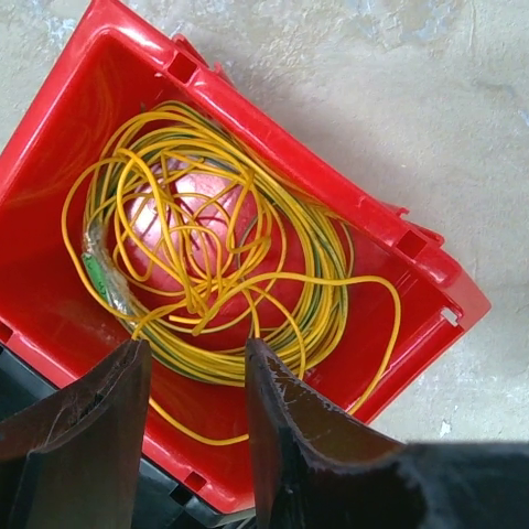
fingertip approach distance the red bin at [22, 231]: 5.4 centimeters
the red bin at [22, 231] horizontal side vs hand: left
